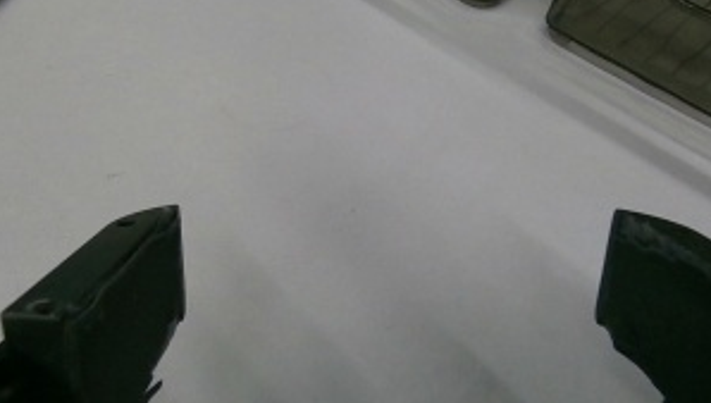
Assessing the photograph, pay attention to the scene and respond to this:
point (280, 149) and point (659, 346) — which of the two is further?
point (280, 149)

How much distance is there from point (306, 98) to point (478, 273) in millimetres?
81

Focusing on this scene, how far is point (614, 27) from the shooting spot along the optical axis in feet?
0.594

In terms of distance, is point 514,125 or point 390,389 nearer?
point 390,389

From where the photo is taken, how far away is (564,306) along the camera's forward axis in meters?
0.132

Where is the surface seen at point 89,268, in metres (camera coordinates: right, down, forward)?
(-0.035, 0.009, 0.067)

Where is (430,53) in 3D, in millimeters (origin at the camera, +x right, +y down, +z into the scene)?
(28, -55, 191)

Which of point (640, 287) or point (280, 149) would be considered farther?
point (280, 149)

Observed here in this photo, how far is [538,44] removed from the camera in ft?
0.649

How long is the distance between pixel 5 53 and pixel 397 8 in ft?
0.489

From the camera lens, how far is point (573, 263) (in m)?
0.140

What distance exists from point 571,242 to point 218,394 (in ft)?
0.326

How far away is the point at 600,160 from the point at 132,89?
0.155m

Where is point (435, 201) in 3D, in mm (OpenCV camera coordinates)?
(23, 0, 151)

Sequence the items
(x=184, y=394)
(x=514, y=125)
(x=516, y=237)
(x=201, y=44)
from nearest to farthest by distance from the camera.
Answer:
(x=184, y=394), (x=516, y=237), (x=514, y=125), (x=201, y=44)

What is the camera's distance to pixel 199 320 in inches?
4.94

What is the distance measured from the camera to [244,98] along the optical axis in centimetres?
17.3

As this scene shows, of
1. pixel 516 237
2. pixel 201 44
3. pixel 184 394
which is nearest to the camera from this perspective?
pixel 184 394

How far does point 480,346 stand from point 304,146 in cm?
7.8

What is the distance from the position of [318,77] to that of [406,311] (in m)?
0.092

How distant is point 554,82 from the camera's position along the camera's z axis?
185 millimetres

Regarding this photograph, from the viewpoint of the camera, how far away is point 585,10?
18.5cm

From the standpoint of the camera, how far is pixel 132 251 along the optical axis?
72 millimetres
